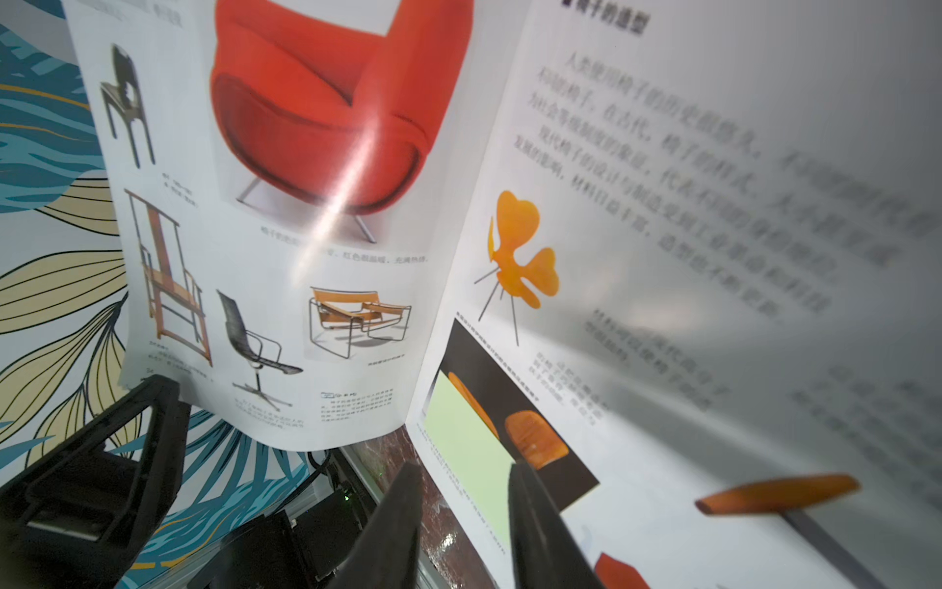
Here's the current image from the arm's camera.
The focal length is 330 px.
**If the book seen at (567,234) were put where the pale green sticky note seen at (479,461) is and the pale green sticky note seen at (479,461) where the book seen at (567,234) is, would the pale green sticky note seen at (479,461) be moving toward the camera?**
yes

**With a depth crop keeping only points farther than some threshold, which of the book seen at (567,234) or the pale green sticky note seen at (479,461) could be kept while the other is removed?**
the pale green sticky note

